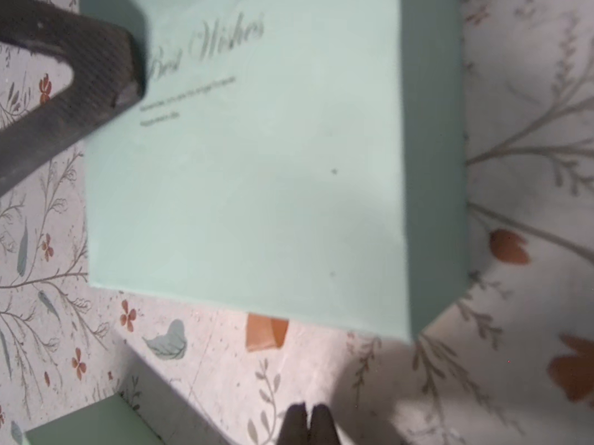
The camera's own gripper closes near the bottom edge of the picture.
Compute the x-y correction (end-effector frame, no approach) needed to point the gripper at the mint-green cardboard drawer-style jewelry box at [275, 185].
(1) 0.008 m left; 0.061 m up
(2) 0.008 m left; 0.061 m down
(1) 0.008 m left; 0.061 m up
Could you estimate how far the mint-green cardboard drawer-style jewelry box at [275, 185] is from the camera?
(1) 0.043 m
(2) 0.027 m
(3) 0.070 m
(3) 0.070 m
